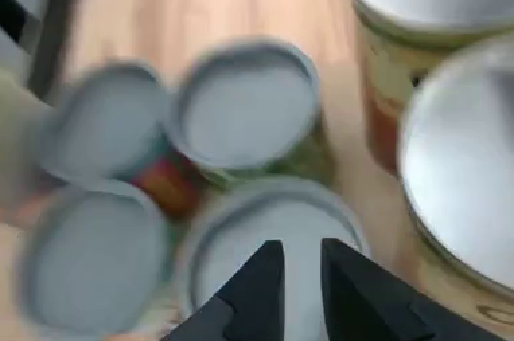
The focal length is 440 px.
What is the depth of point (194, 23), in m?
0.35
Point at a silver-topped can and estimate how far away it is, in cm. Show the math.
Pixel: (245, 117)
Edge pixels: (169, 117), (319, 110)
Span in the image = √((319 − 169)² + (117 − 110)²) = 150 px
Real span ≈ 6.0 cm
Depth = focal length × real span ÷ span in the image = 440 × 6.0 ÷ 150 = 17.6 cm
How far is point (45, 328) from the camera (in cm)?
14.9
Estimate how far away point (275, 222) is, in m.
0.15
